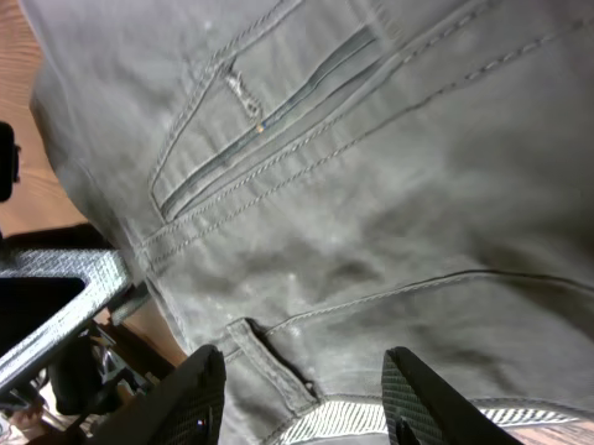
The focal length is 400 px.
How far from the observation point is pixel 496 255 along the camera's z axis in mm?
114

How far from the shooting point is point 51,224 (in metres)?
0.484

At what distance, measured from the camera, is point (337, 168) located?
132 mm

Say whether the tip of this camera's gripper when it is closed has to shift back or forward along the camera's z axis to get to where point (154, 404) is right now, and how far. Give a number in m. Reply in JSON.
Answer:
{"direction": "back", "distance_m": 0.030}

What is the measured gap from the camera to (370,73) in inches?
4.42

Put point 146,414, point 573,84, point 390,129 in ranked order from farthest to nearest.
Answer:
point 390,129 > point 573,84 > point 146,414

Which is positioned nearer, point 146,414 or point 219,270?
point 146,414

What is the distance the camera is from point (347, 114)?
0.122m

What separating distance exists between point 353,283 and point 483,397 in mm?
57

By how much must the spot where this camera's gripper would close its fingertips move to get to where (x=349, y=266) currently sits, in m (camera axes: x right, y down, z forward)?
(0.018, -0.018, 0.051)

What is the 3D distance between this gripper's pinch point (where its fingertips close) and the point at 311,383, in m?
0.104

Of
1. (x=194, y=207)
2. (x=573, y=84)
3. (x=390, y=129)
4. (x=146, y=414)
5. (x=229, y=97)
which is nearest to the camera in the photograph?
(x=146, y=414)

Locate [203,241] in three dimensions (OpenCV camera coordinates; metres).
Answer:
(-0.044, 0.009, 0.192)

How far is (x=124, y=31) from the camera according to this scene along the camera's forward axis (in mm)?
177

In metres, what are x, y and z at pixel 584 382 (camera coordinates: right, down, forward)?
(0.083, 0.046, 0.113)

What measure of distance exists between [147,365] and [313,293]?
341 millimetres

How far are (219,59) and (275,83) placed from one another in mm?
28

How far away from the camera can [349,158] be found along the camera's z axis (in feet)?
0.418

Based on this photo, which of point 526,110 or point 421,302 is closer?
point 526,110

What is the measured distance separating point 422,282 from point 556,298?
38 mm

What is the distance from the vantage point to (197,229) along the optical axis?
0.191 metres

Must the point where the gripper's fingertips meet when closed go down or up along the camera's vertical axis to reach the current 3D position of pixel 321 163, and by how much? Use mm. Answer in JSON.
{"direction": "up", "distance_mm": 54}

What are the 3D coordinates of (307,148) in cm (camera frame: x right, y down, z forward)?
(0.4, -2.5, 13.6)

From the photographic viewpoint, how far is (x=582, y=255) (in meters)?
0.100

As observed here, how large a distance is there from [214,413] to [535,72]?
0.105m

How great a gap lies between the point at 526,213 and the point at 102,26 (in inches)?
7.65

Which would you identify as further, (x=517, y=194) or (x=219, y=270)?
(x=219, y=270)
